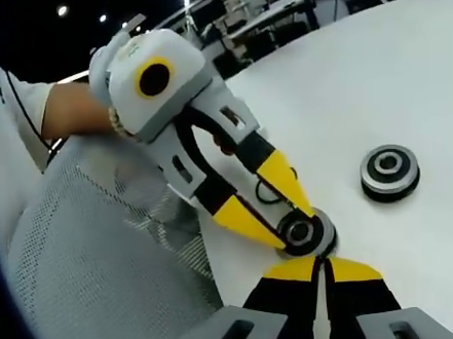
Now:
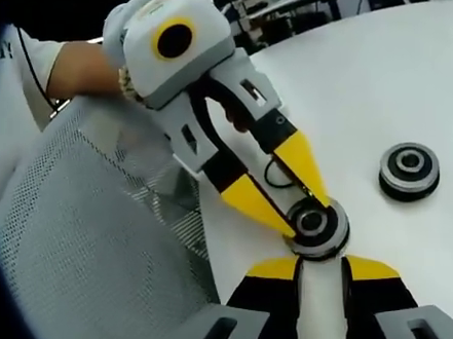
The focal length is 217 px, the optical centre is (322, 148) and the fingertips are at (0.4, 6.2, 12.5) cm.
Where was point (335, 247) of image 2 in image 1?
[322, 253]
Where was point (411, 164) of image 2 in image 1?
[389, 166]
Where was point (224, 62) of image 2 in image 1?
[203, 92]
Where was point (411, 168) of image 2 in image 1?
[390, 170]
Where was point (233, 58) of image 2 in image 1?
[211, 87]
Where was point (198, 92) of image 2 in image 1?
[183, 123]
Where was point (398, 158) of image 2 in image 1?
[376, 162]
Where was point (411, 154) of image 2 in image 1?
[389, 156]
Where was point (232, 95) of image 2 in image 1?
[214, 122]
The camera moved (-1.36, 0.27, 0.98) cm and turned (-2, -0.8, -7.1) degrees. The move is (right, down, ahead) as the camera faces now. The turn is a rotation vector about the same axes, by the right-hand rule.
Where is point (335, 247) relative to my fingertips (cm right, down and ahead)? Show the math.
Match in image 1: (322, 253)
Lens distortion: too large to triangulate
Depth by eye ≈ 11.6 cm
Right of the camera ≈ 0.8 cm
Down from the camera ≈ 5.7 cm
From the fingertips = (right, down, depth) - fingertips = (0.8, 5.7, 11.6) - (0.4, 6.2, 12.5) = (0.4, -0.5, -0.9) cm
Between the fingers? yes
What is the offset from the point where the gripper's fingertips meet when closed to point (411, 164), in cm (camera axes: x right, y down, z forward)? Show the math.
Match in image 1: (389, 166)
Lens distortion: too large to triangulate
Depth by eye ≈ 13.7 cm
Right of the camera ≈ 6.0 cm
Down from the camera ≈ 1.1 cm
From the fingertips = (right, down, depth) - fingertips = (6.0, 1.1, 13.7) - (0.4, 6.2, 12.5) = (5.6, -5.1, 1.2) cm
Between the fingers? no
